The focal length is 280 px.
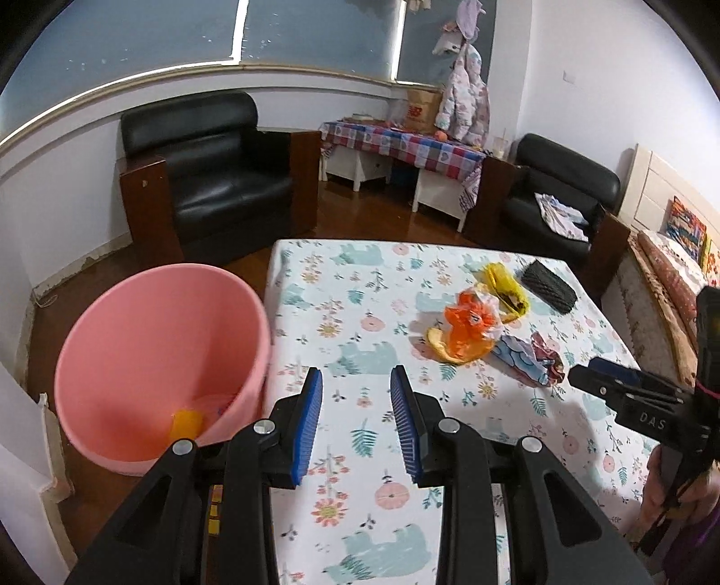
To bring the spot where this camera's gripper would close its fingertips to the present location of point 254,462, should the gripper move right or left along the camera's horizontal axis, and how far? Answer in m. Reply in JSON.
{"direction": "left", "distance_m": 0.028}

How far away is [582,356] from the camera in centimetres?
27.2

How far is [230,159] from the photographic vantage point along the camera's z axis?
4.015ft

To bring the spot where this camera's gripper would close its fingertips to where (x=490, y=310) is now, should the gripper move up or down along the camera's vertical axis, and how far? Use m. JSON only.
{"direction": "up", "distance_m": 0.030}

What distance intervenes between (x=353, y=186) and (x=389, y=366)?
2.07 metres

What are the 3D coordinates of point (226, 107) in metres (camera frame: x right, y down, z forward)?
(-0.736, -1.104, 1.125)

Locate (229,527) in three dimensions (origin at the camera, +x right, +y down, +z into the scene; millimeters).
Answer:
(-28, 49, 41)

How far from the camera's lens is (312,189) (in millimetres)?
1267

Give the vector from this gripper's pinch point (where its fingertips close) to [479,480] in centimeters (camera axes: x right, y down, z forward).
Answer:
(3.1, 0.9, -7.5)

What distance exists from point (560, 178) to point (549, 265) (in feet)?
5.12

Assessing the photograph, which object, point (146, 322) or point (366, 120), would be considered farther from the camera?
point (366, 120)

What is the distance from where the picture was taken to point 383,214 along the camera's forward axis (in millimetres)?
1751

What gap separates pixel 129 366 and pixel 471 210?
168.3cm

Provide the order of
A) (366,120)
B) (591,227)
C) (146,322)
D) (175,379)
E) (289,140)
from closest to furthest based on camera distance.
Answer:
1. (146,322)
2. (175,379)
3. (289,140)
4. (591,227)
5. (366,120)

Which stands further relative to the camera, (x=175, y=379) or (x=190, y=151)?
(x=190, y=151)

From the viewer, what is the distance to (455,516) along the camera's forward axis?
0.151 feet

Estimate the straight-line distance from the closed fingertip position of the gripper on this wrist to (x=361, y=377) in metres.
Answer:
0.11

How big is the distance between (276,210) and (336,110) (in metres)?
1.38

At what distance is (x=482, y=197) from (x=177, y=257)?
154.4 cm

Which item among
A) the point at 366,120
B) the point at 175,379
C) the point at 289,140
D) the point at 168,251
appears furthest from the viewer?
the point at 366,120

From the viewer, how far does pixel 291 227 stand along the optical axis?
4.295 feet

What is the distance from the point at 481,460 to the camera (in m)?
0.06

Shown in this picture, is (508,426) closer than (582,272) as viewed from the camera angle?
Yes

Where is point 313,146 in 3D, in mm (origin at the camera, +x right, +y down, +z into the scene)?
(-205, -729, 1113)

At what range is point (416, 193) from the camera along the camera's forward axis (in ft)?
5.67

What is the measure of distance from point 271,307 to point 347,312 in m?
0.08

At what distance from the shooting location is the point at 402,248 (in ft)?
1.26
